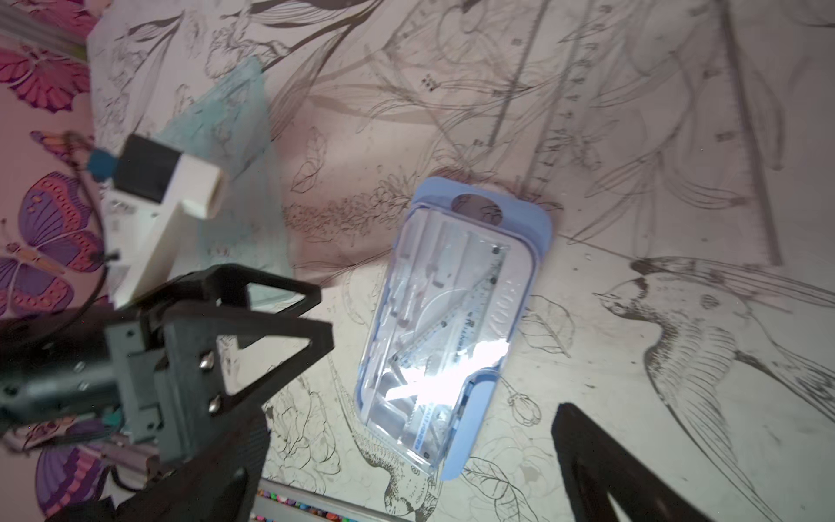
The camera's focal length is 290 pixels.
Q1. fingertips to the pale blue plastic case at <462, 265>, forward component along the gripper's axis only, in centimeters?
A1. Around 12.6 centimeters.

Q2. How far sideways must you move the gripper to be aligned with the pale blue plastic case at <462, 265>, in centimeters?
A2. Right: 3.7 centimeters.

